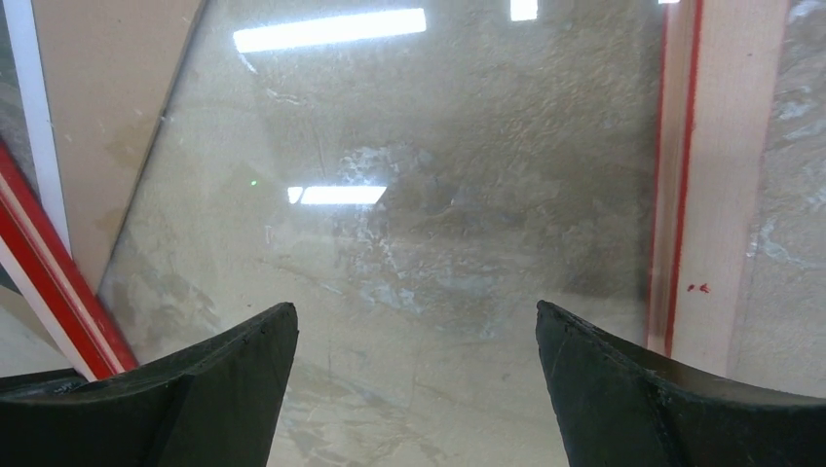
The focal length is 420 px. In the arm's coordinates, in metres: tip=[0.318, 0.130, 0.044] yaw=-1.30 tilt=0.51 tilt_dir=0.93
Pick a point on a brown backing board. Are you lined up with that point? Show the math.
Brown backing board: at (113, 43)
Going straight down, the gripper lands at: (439, 275)
Offset right in the picture ~ -0.140 m
Offset up in the picture ~ 0.088 m
Picture right, in the arm's axes = (cos(yaw), sin(yaw)) = (cos(-1.30), sin(-1.30)) = (0.267, -0.964)
Picture up, in the arm's axes = (-sin(yaw), cos(yaw)) = (0.964, 0.267)
Move = offset right * picture right + offset up * picture up = -0.140 * (0.267, -0.964) + 0.088 * (0.964, 0.267) = (0.047, 0.158) m
Target = tip + move = (0.318, 0.130) + (0.047, 0.158) = (0.365, 0.288) m
Length of the move = sqrt(0.047**2 + 0.158**2) = 0.165 m
Lined up (within 0.02 m)? 0.165 >= 0.02, so no
